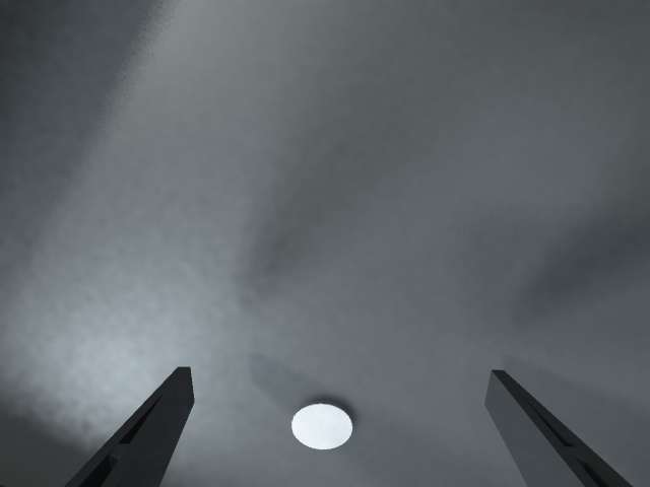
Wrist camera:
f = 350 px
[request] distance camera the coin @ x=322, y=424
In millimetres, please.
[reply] approx. 123 millimetres
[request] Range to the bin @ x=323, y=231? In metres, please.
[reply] approx. 0.100 metres
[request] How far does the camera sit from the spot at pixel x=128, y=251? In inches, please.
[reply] approx. 4.1 inches
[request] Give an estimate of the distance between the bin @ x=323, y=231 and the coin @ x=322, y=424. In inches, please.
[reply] approx. 2.8 inches
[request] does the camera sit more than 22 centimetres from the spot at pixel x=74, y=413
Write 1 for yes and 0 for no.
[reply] 0
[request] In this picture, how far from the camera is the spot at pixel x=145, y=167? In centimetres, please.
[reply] approx. 9.5 centimetres
